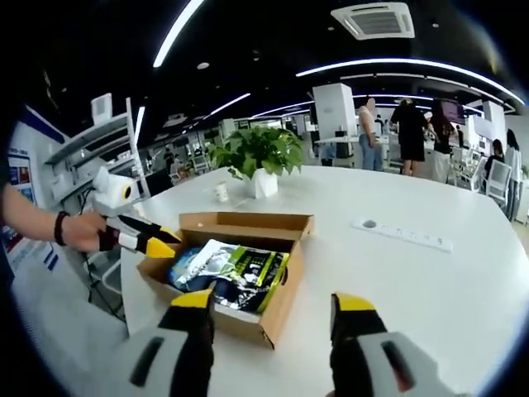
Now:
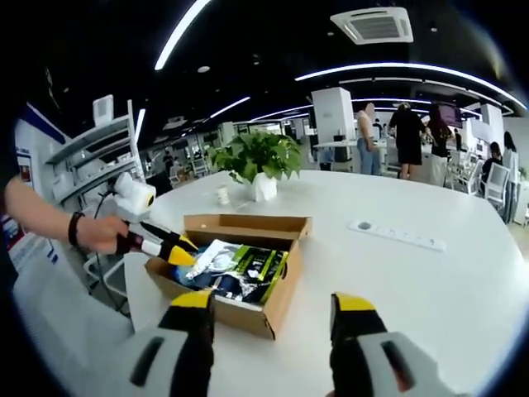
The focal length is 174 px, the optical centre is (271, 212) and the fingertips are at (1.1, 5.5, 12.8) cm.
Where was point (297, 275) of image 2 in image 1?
[298, 278]
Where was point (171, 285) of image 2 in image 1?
[165, 288]
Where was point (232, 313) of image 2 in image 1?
[228, 323]
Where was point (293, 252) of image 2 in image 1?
[294, 254]
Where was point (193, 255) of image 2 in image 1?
[186, 255]
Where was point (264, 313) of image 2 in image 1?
[262, 324]
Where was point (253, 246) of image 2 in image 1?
[251, 246]
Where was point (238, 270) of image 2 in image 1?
[234, 273]
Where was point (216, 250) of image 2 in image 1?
[211, 251]
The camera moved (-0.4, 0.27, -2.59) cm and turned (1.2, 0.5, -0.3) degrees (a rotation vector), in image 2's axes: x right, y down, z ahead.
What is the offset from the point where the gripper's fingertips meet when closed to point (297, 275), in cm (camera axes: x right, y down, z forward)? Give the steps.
Same point in image 1: (298, 278)
Lens distortion: small
Without the rotation = (298, 278) rotated by (-1.2, -0.5, 0.3) degrees = (296, 282)
Disparity in y = 282 − 275 = 7 px, too small to triangulate
Depth by eye ≈ 30.8 cm
Right of the camera ≈ 4.8 cm
Down from the camera ≈ 11.7 cm
Offset = (right, down, depth) − fingertips = (4.8, 11.7, 30.8) − (1.1, 5.5, 12.8) = (3.7, 6.2, 18.0) cm
Between the fingers? no
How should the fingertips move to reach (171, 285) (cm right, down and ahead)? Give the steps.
Same point in image 1: (165, 288)
Lens distortion: too large to triangulate
Depth by eye ≈ 24.9 cm
Right of the camera ≈ -17.5 cm
Down from the camera ≈ 12.8 cm
Offset = (right, down, depth) − fingertips = (-17.5, 12.8, 24.9) − (1.1, 5.5, 12.8) = (-18.6, 7.3, 12.1) cm
Between the fingers? no
